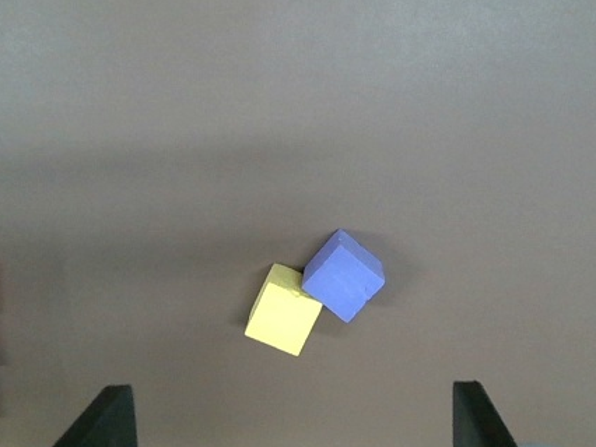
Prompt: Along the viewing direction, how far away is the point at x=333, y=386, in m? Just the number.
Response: 0.624

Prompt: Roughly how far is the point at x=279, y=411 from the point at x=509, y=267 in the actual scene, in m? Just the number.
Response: 0.308

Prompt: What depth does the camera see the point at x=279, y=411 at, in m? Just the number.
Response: 0.637

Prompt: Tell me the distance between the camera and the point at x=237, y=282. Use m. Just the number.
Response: 0.597

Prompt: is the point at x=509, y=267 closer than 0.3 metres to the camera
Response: No

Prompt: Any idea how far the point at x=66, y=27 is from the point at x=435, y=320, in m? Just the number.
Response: 0.489

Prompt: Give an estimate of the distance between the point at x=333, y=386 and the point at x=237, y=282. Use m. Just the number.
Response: 0.163

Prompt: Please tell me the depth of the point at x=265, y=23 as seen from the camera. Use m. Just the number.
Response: 0.522

